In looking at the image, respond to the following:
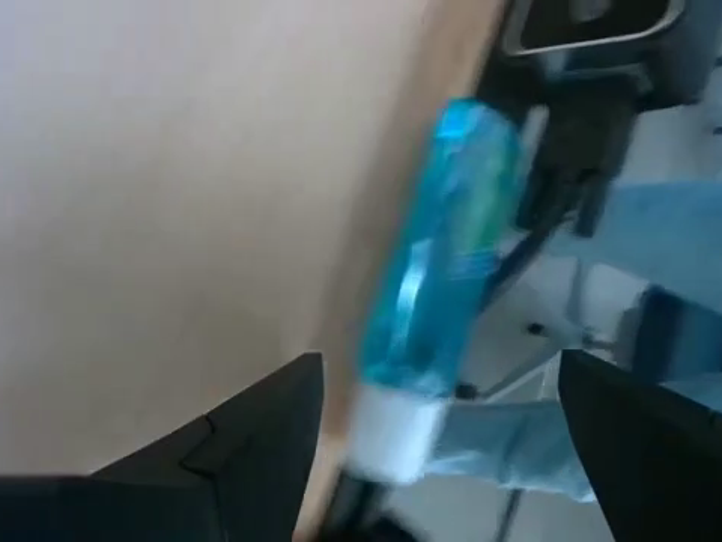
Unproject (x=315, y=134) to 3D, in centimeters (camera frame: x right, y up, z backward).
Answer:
(-1.0, 3.1, -11.4)

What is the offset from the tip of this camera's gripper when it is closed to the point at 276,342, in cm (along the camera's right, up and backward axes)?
(-3.9, 0.3, -0.8)

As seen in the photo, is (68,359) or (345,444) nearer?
(68,359)

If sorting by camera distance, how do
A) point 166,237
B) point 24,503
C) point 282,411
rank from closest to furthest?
1. point 24,503
2. point 282,411
3. point 166,237

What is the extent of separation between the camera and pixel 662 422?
67 millimetres

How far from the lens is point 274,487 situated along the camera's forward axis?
0.245 ft

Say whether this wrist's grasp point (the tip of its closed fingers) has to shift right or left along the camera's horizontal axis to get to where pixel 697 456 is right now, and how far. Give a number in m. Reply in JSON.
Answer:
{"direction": "right", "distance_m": 0.025}

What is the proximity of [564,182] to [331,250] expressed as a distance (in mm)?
66

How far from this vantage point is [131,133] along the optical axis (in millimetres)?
94

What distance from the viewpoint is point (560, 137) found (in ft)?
0.424

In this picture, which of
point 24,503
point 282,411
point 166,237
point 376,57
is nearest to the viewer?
point 24,503

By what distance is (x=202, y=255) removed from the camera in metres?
0.104

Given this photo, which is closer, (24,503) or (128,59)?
(24,503)

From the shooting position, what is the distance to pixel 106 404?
0.097 m

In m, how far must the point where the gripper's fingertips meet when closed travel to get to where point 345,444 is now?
0.041

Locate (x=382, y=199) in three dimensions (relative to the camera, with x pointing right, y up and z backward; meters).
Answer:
(0.006, 0.019, -0.127)

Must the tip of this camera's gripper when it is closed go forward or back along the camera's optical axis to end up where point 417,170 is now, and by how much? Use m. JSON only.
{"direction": "forward", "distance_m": 0.024}

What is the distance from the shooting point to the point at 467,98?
5.39 inches

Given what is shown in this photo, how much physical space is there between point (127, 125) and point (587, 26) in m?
0.111

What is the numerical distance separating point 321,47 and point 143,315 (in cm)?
6.9

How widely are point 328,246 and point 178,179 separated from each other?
0.037m

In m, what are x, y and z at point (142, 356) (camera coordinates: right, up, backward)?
(-0.043, -0.017, -0.100)

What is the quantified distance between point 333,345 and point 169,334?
3.9cm

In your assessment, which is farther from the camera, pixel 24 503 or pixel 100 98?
pixel 100 98

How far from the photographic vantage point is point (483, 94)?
5.47 inches

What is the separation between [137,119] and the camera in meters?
0.094

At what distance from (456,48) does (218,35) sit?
0.066 m
